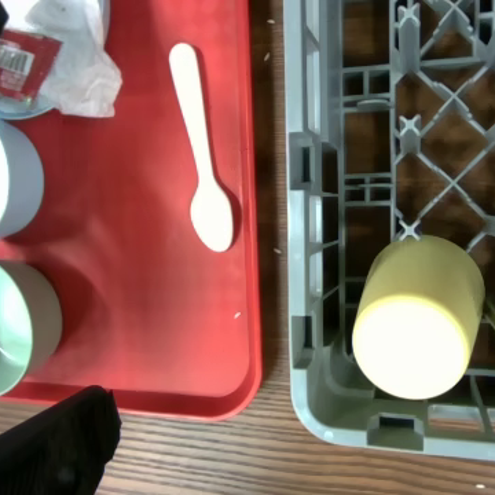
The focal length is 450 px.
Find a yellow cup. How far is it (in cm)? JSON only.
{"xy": [420, 310], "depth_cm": 19.8}
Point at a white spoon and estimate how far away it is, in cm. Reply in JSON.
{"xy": [209, 205], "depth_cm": 33.8}
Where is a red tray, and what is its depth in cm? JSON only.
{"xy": [157, 296], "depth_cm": 36.5}
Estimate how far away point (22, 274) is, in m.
0.363
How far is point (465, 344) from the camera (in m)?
0.196
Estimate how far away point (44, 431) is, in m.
0.071
